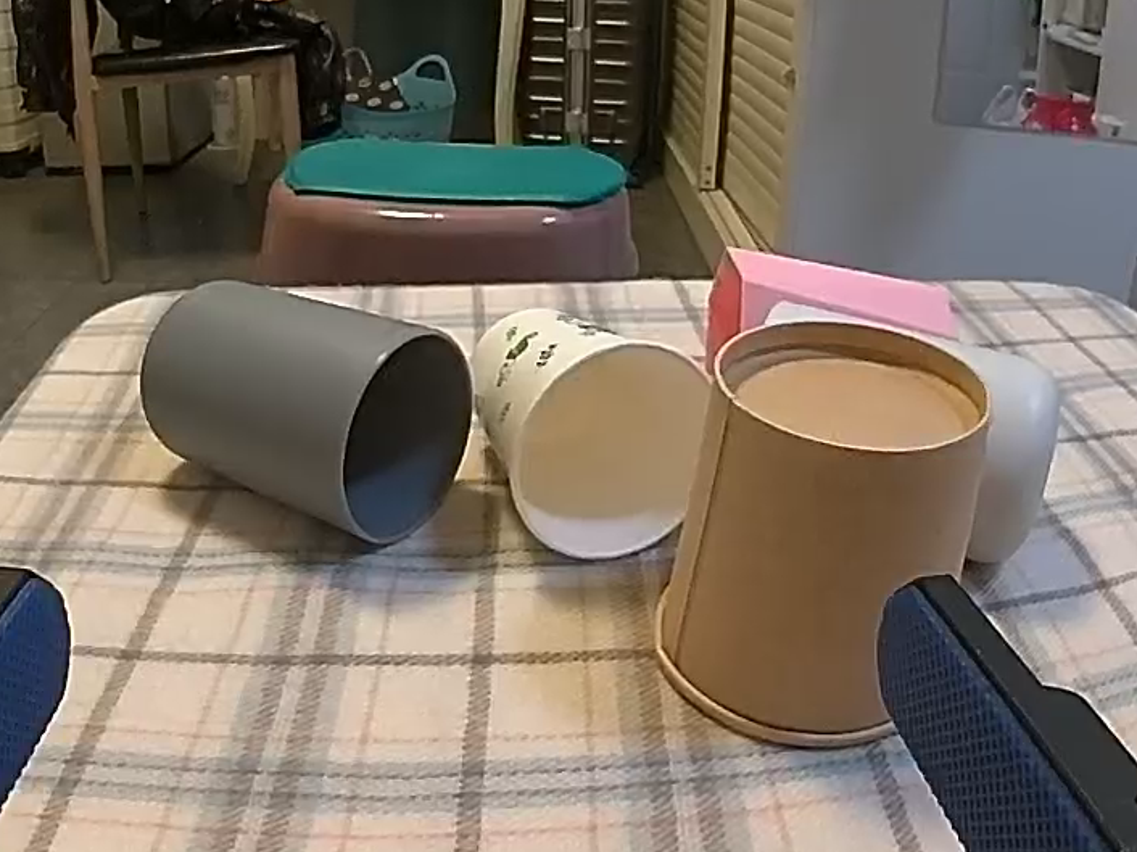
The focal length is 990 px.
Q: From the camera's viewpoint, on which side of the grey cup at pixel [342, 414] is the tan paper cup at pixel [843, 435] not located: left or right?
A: left
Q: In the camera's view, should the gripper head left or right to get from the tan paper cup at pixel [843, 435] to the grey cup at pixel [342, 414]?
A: left
